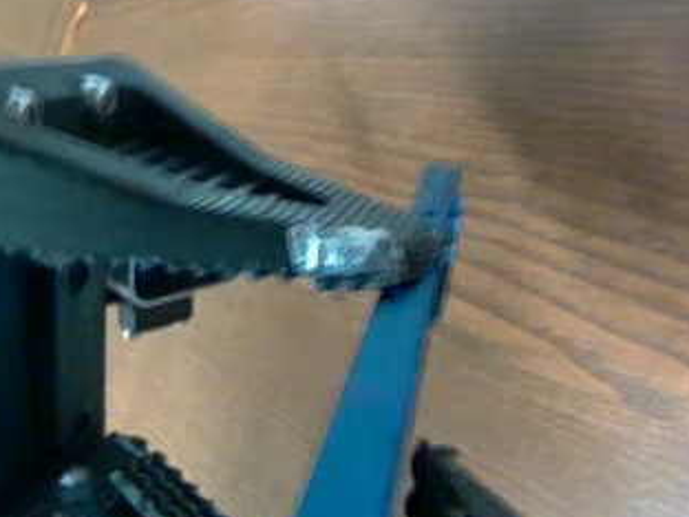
Estimate how far from the lens the phone at x=361, y=476 is. Use centimetres. Answer: 7.4 cm
Estimate the distance from the camera to pixel x=217, y=396. Use centimetres. Answer: 43.0 cm
How distant is pixel x=91, y=5 from the phone at x=361, y=476, in centimetres? Answer: 80.0 cm
Depth ordering question: pixel x=619, y=164 in front of pixel x=91, y=5 relative to the camera? Answer: Yep
Figure out the depth difference between pixel x=168, y=354 and the closer pixel x=175, y=155
Use centimetres. Answer: 35.1 cm
